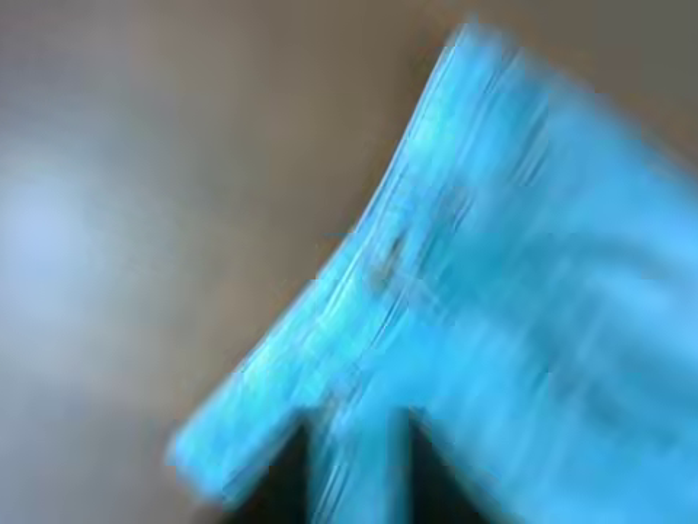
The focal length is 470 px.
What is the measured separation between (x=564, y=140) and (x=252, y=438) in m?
0.339

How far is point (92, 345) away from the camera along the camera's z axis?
27.5 cm

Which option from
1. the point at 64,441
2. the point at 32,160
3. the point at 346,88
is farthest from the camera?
the point at 346,88

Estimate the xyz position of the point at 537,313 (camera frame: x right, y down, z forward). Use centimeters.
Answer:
(14.1, 3.9, 34.9)

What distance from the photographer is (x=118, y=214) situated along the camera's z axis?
0.295 m

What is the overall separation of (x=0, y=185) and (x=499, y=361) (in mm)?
337

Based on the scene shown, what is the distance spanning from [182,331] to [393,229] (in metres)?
0.155

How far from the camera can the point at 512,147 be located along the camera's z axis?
0.379 meters

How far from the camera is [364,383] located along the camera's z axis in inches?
12.02

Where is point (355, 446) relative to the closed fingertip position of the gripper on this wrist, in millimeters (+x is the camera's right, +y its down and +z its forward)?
(2, 81, 198)

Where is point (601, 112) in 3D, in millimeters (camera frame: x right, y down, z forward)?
(226, -133, 413)

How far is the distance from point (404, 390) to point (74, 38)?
0.318m

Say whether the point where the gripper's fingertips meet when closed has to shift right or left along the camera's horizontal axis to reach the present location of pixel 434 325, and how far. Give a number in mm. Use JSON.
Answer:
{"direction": "right", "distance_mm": 57}

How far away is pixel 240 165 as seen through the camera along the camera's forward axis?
32.2cm

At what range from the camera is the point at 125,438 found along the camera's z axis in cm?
26.8

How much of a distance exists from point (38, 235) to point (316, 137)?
0.185 m

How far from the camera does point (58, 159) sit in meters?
0.294

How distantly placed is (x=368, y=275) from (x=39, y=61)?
0.827ft

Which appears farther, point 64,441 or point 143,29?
point 143,29

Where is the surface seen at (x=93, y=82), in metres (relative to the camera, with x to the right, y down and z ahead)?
(-0.166, -0.117, 0.311)

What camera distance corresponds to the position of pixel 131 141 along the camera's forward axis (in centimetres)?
30.8

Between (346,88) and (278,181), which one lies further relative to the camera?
(346,88)

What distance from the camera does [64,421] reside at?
0.263m

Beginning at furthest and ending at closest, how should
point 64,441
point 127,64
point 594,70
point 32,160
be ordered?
point 594,70 > point 127,64 > point 32,160 > point 64,441

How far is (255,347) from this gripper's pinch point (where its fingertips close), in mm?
212

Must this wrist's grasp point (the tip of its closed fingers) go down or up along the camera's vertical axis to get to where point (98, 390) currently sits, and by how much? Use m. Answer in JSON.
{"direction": "down", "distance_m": 0.039}

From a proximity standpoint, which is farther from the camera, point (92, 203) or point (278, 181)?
point (278, 181)
